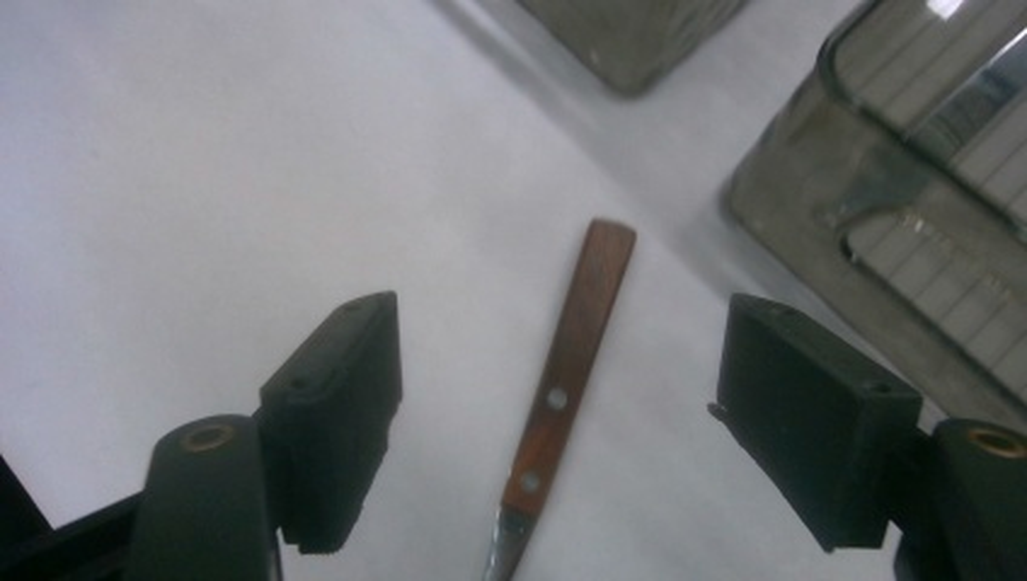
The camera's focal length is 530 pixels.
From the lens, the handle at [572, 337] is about 0.173 m away.
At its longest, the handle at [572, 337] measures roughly 0.100 m.
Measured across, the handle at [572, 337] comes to 0.013 m.
